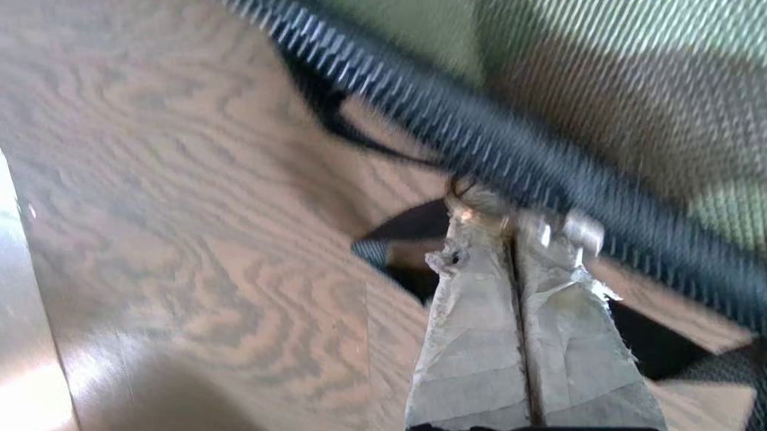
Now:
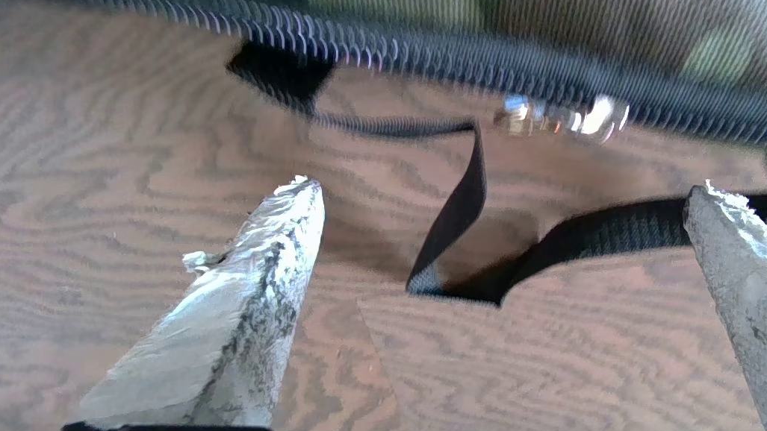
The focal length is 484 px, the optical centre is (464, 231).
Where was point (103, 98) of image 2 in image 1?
[214, 16]
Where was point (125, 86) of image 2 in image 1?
[235, 12]
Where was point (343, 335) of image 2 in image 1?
[344, 309]
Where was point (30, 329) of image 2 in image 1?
[94, 195]
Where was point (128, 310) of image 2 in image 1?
[173, 210]
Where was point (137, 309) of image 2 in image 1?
[181, 212]
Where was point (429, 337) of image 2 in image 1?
[420, 344]
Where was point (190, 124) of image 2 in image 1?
[278, 65]
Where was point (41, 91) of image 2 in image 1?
out of view
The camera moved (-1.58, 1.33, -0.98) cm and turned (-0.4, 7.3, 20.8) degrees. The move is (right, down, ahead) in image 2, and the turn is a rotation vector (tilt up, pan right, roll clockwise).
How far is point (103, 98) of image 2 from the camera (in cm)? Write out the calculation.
Same point in image 1: (214, 16)
Lens distortion: small
Corrected for the turn = (214, 16) rotated by (0.4, -7.3, -20.8) degrees = (61, 117)
Disparity in x = 61 - 103 = -42 px
Pixels from centre = 61 - 464 = -403 px
Depth = (focal length × move right - pixels from centre × move ahead) / disparity = (484 × (-1.58) - (-403) × (-0.98)) / (-42) = (-764.72 - 394.94) / (-42) = -1159.66 / (-42) = 27.6 cm
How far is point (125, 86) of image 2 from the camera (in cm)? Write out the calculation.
Same point in image 1: (235, 12)
Lens distortion: small
Corrected for the turn = (235, 12) rotated by (0.4, -7.3, -20.8) degrees = (83, 105)
Disparity in x = 83 - 125 = -42 px
Pixels from centre = 83 - 464 = -381 px
Depth = (focal length × move right - pixels from centre × move ahead) / disparity = (484 × (-1.58) - (-381) × (-0.98)) / (-42) = (-764.72 - 373.38) / (-42) = -1138.1 / (-42) = 27.1 cm
